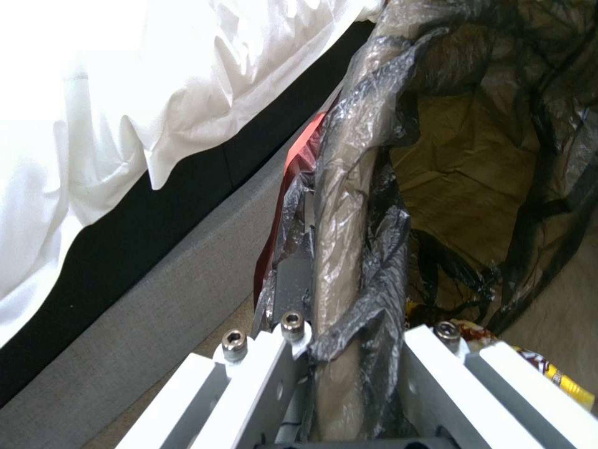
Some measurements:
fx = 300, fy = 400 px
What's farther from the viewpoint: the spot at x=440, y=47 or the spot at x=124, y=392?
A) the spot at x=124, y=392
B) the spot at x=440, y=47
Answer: A)
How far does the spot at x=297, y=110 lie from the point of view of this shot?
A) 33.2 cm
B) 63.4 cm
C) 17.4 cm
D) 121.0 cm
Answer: B)
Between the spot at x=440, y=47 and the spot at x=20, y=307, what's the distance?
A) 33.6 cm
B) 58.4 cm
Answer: A)
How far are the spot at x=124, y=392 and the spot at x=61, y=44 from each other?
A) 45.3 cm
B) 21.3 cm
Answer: A)
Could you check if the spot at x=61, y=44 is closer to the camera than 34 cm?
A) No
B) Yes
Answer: B)
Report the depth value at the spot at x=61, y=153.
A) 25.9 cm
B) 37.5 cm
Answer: A)
